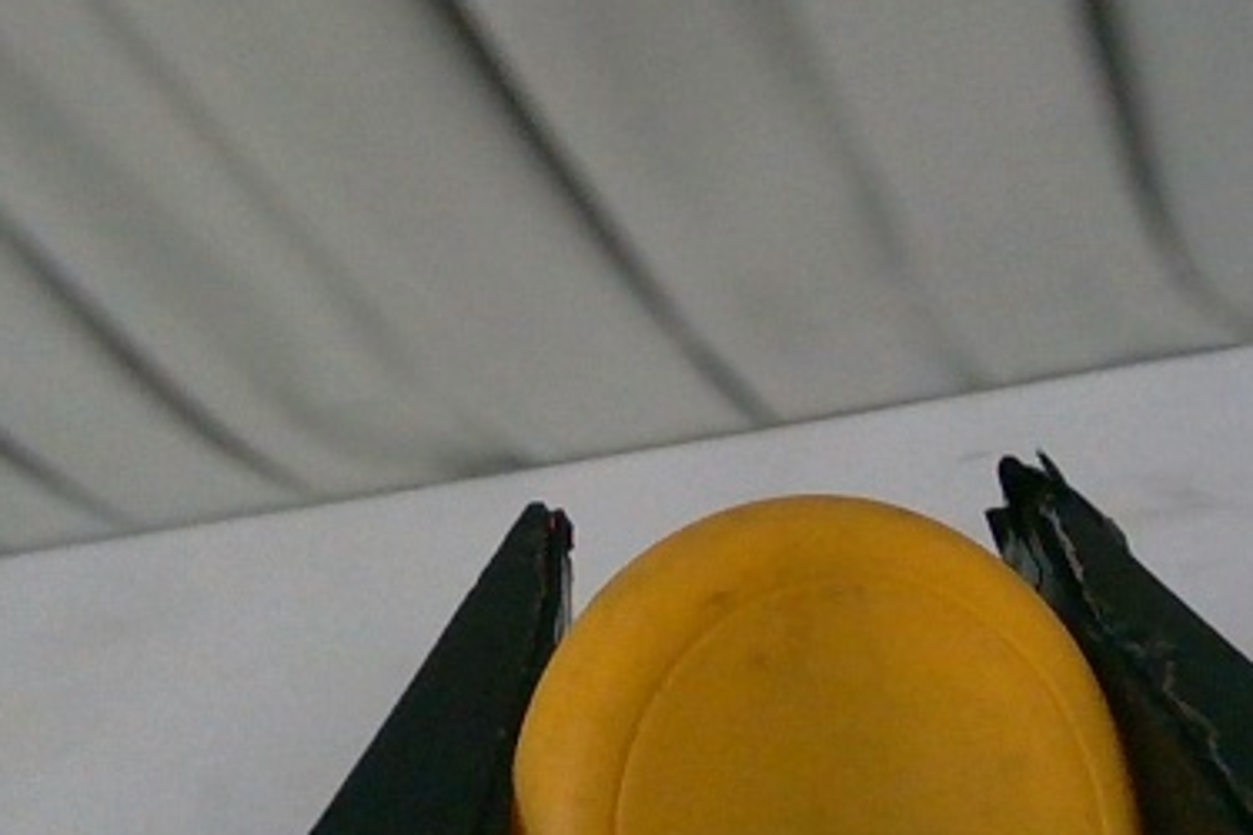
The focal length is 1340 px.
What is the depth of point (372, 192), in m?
0.43
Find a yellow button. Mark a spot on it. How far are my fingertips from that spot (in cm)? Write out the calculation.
Where the fingertips would meet: pixel (734, 525), depth ≈ 10.0 cm
Yellow button: pixel (823, 769), depth ≈ 7.2 cm
Forward = object depth − fingertip depth = 7.2 − 10.0 = -2.8 cm
Right of the fingertips ≈ 0.3 cm
Down from the fingertips ≈ 0.7 cm
Straight-line distance = √(forward² + right² + down²) = √((-2.8)² + 0.3² + 0.7²) = 2.9 cm
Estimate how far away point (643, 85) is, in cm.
38.1
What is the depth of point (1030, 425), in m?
0.46
